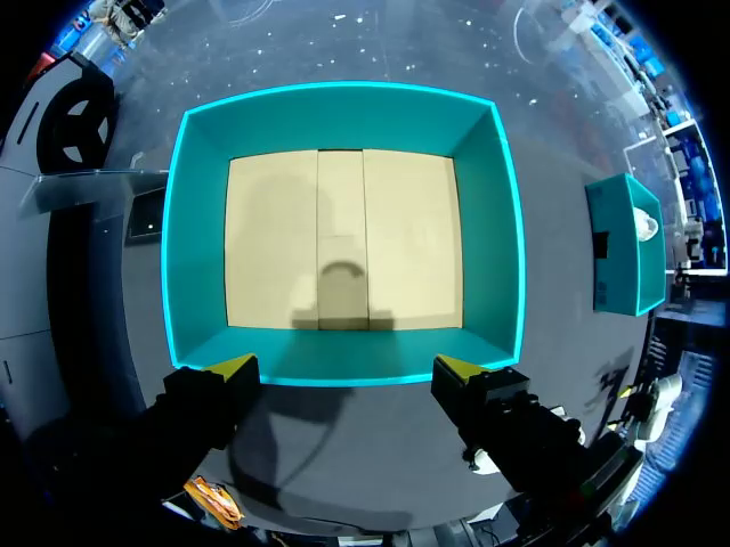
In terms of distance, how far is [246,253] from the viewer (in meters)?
0.326

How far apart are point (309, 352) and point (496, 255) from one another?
0.239 meters

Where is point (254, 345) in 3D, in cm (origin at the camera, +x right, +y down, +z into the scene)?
(-12.0, 8.9, 26.2)

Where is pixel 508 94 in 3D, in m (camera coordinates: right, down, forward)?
(0.336, -0.391, 0.340)

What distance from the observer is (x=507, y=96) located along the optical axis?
13.37 inches

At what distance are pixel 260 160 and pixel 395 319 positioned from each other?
312mm

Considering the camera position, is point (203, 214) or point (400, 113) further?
point (203, 214)

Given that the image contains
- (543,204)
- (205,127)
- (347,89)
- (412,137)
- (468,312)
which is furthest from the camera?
(543,204)

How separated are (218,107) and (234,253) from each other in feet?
0.683

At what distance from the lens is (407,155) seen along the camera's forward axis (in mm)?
329

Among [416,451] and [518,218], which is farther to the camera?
[416,451]

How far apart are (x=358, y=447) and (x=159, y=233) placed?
20.27 inches

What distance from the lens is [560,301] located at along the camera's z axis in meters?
0.349

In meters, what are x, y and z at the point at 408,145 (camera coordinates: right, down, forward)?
(0.078, -0.183, 0.311)

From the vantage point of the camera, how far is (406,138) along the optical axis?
0.964ft

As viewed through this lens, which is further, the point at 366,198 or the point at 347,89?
the point at 366,198

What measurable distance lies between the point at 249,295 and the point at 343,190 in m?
0.203

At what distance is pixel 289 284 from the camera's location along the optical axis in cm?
32.8

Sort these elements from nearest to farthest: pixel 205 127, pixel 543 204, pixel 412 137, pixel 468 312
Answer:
pixel 205 127 → pixel 412 137 → pixel 468 312 → pixel 543 204

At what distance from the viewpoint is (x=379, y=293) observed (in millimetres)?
332

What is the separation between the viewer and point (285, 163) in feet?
1.062

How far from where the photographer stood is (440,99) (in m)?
0.204

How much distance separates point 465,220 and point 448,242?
42mm
